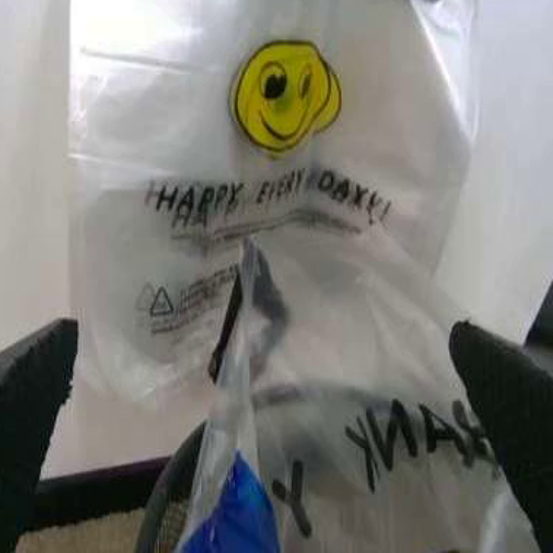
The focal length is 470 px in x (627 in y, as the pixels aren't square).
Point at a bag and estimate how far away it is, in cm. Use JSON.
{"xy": [241, 108], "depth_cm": 32.6}
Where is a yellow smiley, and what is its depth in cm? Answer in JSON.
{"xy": [286, 89], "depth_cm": 33.9}
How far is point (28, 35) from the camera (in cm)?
29.4
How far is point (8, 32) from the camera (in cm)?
28.9
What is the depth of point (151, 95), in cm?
29.6
